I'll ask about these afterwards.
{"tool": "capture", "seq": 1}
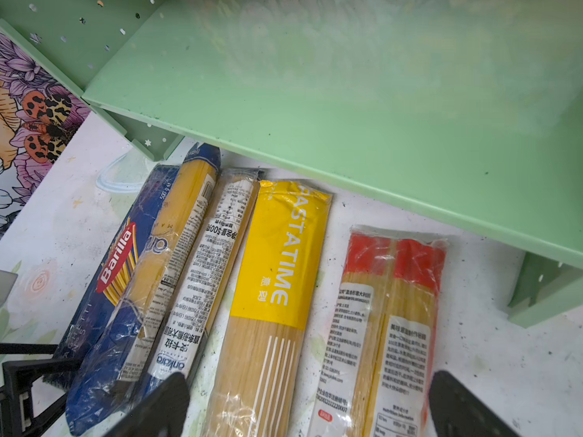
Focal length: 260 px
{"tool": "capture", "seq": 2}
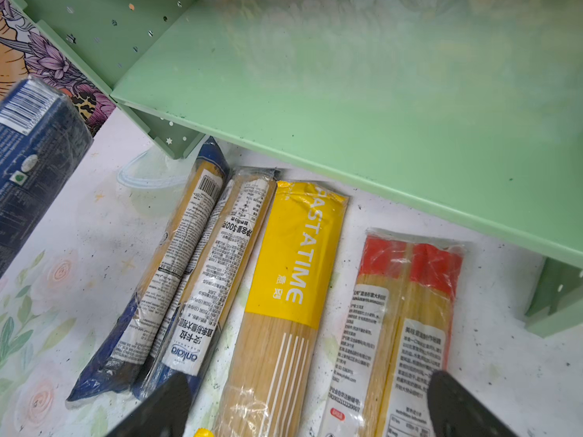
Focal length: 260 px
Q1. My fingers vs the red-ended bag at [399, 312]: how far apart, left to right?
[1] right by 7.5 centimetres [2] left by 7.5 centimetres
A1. 1

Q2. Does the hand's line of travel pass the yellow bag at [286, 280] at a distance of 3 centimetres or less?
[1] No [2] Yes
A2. 1

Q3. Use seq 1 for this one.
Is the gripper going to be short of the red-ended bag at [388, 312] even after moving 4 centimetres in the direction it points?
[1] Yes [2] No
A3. 1

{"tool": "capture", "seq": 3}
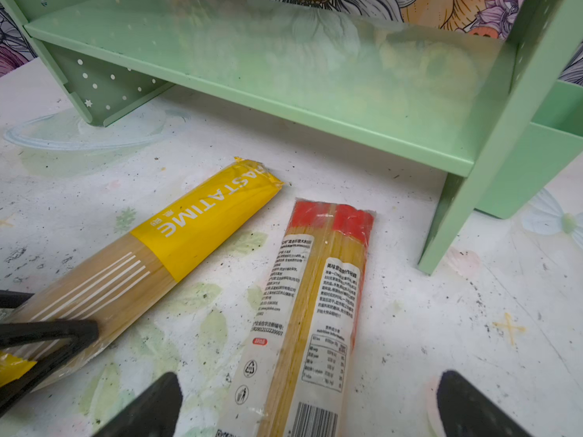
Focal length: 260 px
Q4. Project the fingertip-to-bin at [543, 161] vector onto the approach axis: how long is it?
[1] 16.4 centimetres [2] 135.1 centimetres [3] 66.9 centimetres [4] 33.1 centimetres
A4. 1

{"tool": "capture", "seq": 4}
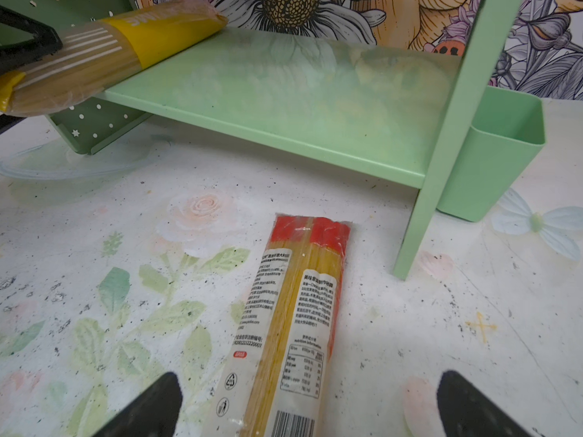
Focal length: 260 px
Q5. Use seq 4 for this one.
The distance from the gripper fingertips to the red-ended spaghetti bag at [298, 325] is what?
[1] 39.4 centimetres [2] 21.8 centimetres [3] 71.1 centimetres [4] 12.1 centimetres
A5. 4

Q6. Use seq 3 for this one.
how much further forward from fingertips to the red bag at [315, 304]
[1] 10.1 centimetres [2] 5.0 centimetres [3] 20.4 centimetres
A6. 1

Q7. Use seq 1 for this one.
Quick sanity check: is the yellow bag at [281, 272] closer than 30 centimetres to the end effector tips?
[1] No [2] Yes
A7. 2

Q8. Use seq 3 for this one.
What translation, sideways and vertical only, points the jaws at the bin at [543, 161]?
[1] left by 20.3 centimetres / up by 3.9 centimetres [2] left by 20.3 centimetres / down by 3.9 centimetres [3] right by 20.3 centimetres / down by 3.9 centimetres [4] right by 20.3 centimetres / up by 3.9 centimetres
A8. 4

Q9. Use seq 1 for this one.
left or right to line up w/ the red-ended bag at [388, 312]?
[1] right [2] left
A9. 1

